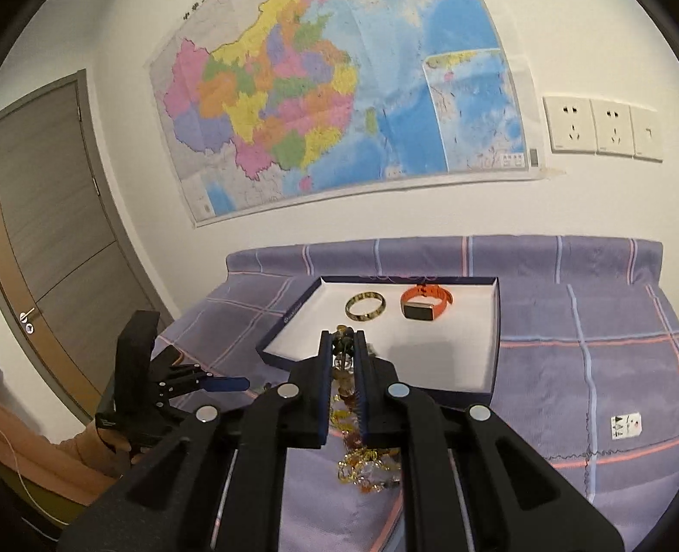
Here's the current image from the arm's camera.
**how far is the beads at pixel (344, 344) from the spot at pixel (310, 196) in real life
A) 84.6 centimeters
B) 291.7 centimeters
C) 157.1 centimeters
D) 45.6 centimeters**
D

**i need the depth for the spot at pixel (440, 299)
A) 36.2 centimeters
B) 60.1 centimeters**
A

**Distance of the beads at pixel (344, 344) from the lens?
A) 20.6 centimeters
B) 35.1 centimeters
C) 12.1 centimeters**
C

**Check which of the spot at pixel (555, 219) and the spot at pixel (203, 169) is farther from the camera.
A) the spot at pixel (555, 219)
B) the spot at pixel (203, 169)**
B

